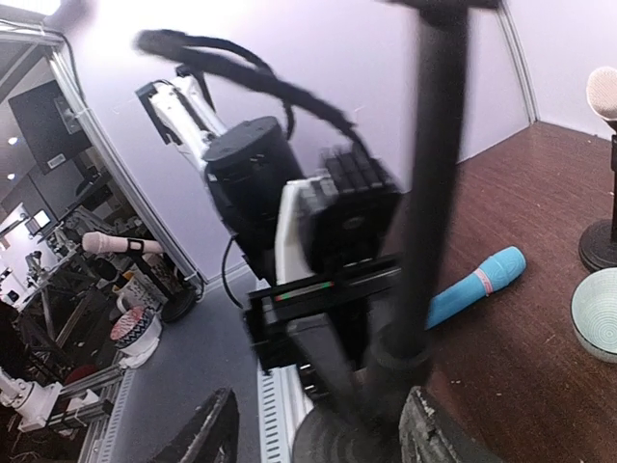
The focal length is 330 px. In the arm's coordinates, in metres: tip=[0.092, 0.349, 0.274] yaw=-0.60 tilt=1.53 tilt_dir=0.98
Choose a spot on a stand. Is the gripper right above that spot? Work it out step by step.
Stand: at (594, 259)
Where the gripper would land: below the picture
Offset right in the picture ≈ 0.287 m
Offset up in the picture ≈ 0.204 m
Picture right, in the arm's axes = (cos(yaw), sin(yaw)) = (cos(-0.60), sin(-0.60)) = (0.825, -0.565)
Picture up, in the arm's axes = (-sin(yaw), cos(yaw)) = (0.565, 0.825)
Move = offset right · picture right + offset up · picture up = 0.287 · (0.825, -0.565) + 0.204 · (0.565, 0.825) = (0.352, 0.006) m
Target = tip + move = (0.092, 0.349) + (0.352, 0.006) = (0.444, 0.355) m
Length of the move = √(0.352² + 0.006²) = 0.352 m
Lined up (within 0.02 m)? 0.352 ≥ 0.02, so no
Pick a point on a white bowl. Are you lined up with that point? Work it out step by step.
White bowl: at (594, 299)
Where the gripper would land: below the picture
Offset right in the picture ≈ 0.224 m
Offset up in the picture ≈ 0.131 m
Picture right, in the arm's axes = (cos(yaw), sin(yaw)) = (cos(-0.60), sin(-0.60)) = (0.825, -0.565)
Picture up, in the arm's axes = (-sin(yaw), cos(yaw)) = (0.565, 0.825)
Move = offset right · picture right + offset up · picture up = 0.224 · (0.825, -0.565) + 0.131 · (0.565, 0.825) = (0.259, -0.018) m
Target = tip + move = (0.092, 0.349) + (0.259, -0.018) = (0.351, 0.331) m
Length of the move = √(0.259² + (-0.018)²) = 0.260 m
Lined up (within 0.02 m)? 0.260 ≥ 0.02, so no
